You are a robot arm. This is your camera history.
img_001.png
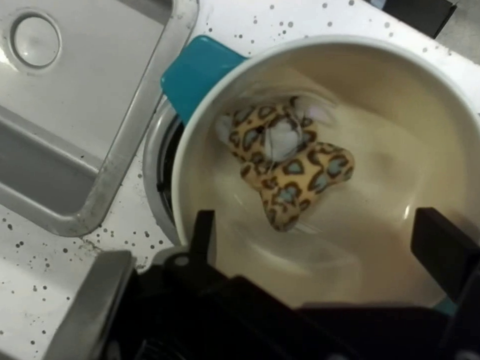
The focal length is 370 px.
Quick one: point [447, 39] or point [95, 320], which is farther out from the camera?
point [447, 39]
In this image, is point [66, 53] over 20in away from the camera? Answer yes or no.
No.
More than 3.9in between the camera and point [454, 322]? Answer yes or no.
No.
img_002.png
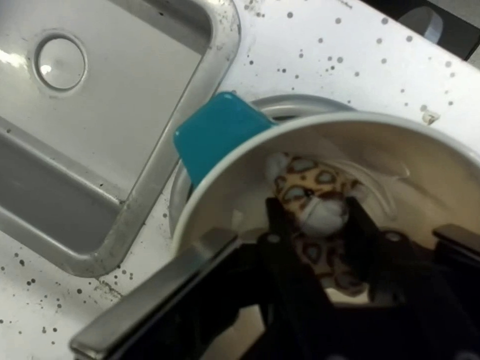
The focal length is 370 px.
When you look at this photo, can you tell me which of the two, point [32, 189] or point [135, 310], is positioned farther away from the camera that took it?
point [32, 189]
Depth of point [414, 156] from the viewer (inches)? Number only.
5.4
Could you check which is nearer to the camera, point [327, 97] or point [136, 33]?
point [327, 97]
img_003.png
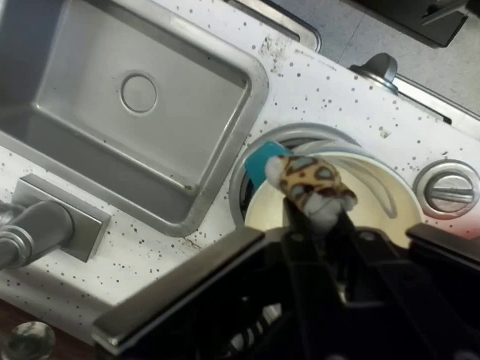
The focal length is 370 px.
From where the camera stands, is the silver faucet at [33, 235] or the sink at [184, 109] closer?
silver faucet
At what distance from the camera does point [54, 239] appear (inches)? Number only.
13.4
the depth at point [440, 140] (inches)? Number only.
12.1
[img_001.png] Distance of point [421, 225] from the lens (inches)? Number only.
6.0
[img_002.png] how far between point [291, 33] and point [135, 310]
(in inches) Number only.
6.1
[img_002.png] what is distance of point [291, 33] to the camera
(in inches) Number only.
7.5
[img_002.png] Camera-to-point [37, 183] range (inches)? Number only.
10.7
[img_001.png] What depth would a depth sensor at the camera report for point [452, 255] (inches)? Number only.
5.1
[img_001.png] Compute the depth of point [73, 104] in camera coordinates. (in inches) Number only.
12.2
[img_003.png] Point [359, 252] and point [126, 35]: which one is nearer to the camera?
point [359, 252]
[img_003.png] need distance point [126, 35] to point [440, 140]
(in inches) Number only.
12.9
